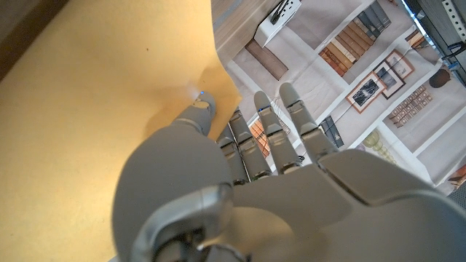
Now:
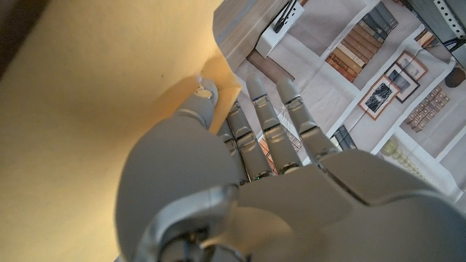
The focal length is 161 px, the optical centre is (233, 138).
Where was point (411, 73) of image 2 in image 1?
[398, 72]
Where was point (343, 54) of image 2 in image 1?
[336, 49]
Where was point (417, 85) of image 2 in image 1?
[403, 83]
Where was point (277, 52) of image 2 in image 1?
[274, 43]
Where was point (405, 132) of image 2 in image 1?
[387, 127]
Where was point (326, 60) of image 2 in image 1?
[319, 54]
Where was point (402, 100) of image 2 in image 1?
[387, 97]
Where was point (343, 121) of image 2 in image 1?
[330, 112]
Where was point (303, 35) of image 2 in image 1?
[301, 28]
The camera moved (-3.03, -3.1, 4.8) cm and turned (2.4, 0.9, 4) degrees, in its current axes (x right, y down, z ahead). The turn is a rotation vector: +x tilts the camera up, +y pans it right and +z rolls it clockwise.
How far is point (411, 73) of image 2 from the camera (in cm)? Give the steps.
In image 1: (398, 72)
Lens distortion: small, but non-square pixels can throw off triangulation
Depth by eye ~ 50.1 cm
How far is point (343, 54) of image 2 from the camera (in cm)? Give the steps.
In image 1: (336, 49)
Lens distortion: small, but non-square pixels can throw off triangulation
Depth by eye ~ 51.9 cm
